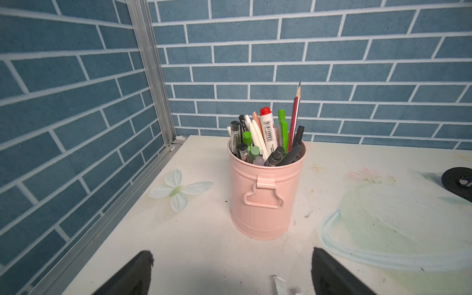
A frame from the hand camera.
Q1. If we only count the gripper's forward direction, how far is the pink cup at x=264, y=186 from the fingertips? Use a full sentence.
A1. The pink cup at x=264, y=186 lies ahead of the gripper tips, along the gripper axis, by 7.6 cm.

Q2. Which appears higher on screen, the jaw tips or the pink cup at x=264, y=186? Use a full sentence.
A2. The pink cup at x=264, y=186 is higher in the photo.

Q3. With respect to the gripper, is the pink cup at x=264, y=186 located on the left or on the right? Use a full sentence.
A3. Relative to my fingers, the pink cup at x=264, y=186 is on my right.

